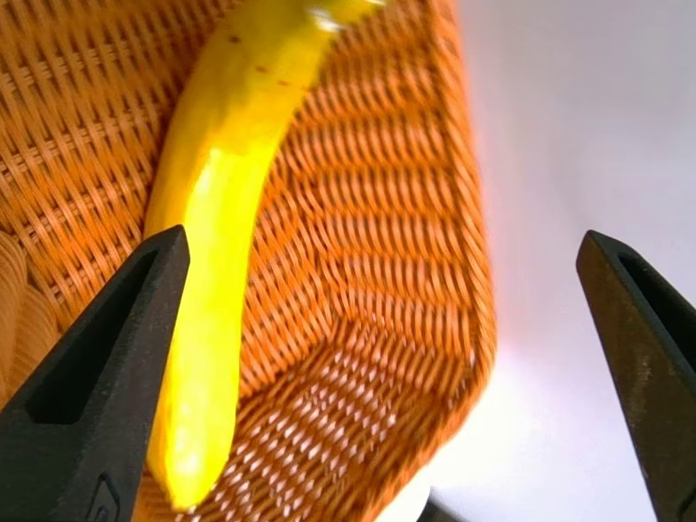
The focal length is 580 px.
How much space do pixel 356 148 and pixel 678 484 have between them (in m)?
0.196

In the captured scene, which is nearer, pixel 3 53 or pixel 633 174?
pixel 3 53

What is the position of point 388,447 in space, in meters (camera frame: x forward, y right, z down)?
(0.264, 0.018, 0.086)

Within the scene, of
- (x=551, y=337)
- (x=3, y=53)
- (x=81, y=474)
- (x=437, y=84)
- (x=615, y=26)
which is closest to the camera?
(x=81, y=474)

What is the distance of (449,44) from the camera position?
21.5 centimetres

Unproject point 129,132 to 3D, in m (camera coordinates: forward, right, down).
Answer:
(0.223, -0.085, -0.050)

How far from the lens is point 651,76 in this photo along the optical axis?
10.63 inches

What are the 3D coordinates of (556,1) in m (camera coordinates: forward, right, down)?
(0.278, 0.098, -0.123)

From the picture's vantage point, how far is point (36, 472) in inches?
2.50

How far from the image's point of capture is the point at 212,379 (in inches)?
8.77

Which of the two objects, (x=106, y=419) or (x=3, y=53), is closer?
(x=106, y=419)

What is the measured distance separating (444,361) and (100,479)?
0.741 feet

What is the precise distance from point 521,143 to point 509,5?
0.071 metres

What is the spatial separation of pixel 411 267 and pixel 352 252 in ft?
0.108

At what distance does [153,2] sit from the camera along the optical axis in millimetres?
218

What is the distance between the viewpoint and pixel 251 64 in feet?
0.669

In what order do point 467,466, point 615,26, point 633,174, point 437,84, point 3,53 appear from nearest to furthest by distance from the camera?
point 3,53
point 437,84
point 615,26
point 633,174
point 467,466

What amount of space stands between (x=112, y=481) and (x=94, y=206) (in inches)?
6.51

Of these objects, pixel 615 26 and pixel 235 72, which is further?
pixel 615 26

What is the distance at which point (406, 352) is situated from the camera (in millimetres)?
293

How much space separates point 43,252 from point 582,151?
260mm

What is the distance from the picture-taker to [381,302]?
0.296 m

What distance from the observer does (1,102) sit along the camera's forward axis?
192mm
